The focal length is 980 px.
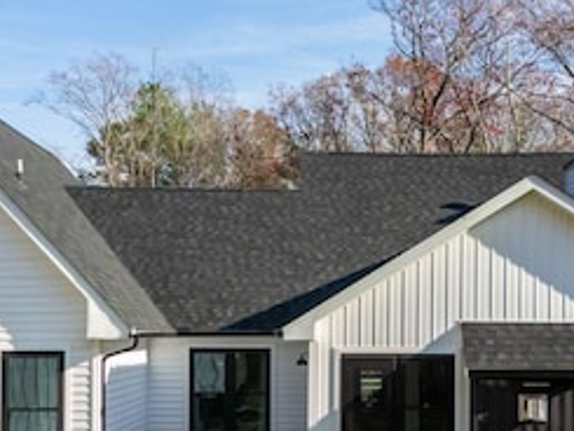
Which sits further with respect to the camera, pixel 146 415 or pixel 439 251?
pixel 146 415

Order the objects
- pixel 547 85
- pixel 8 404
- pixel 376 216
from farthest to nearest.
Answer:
pixel 547 85 > pixel 376 216 > pixel 8 404

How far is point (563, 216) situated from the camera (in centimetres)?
1180

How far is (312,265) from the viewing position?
16.9m

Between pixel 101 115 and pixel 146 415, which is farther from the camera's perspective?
pixel 101 115

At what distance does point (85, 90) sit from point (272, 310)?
32713 millimetres

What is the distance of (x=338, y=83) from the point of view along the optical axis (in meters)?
41.9

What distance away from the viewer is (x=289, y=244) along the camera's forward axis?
1740 cm

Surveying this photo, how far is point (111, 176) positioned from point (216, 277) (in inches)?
1146

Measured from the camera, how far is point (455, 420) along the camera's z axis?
11.6m

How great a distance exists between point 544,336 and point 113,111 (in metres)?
36.8

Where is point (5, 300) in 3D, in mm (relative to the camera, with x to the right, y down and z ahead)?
(-3458, 1048, 11749)

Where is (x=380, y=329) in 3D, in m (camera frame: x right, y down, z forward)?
(1.11, 1.36, 11.70)

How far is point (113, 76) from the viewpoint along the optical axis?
152 ft

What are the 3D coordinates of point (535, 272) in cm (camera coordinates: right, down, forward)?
(295, 70, 1190)

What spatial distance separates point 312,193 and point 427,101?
2089 cm

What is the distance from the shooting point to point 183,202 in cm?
1865

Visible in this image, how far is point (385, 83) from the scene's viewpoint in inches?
1572

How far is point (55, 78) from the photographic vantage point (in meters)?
46.3

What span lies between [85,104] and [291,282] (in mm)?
31971

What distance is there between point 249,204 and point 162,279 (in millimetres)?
2912

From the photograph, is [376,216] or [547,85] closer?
[376,216]

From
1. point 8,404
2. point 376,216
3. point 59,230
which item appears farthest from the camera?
point 376,216
